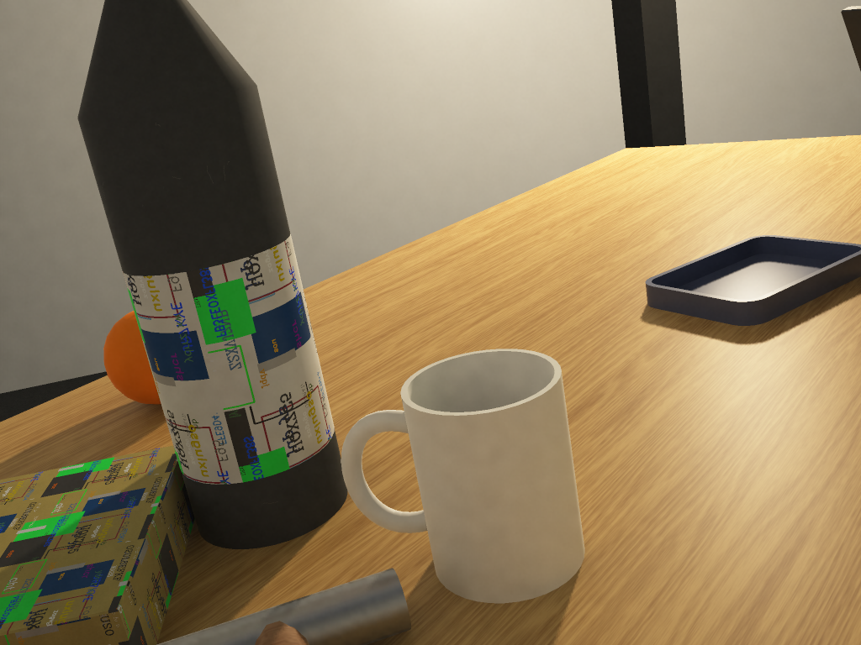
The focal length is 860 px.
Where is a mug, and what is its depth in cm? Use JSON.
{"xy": [484, 473], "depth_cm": 36.1}
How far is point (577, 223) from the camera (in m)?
1.033
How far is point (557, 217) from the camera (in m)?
1.080
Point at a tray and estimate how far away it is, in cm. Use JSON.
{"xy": [755, 279], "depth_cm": 72.5}
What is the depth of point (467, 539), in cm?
37.5
